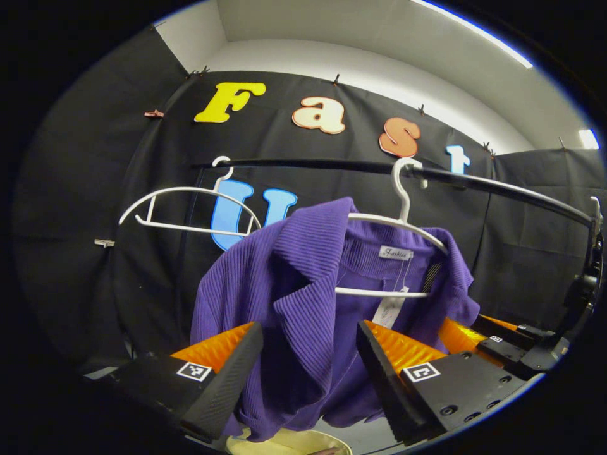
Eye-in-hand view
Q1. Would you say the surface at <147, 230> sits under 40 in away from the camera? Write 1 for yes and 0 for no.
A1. 1

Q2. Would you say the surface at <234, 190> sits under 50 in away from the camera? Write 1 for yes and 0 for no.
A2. 1

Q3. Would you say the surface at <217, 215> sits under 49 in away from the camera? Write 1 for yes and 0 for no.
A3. 1

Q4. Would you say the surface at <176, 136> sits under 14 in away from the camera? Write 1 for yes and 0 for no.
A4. 0

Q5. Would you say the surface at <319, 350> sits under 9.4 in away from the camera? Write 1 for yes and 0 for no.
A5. 1

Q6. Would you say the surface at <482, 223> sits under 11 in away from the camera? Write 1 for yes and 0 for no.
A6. 0

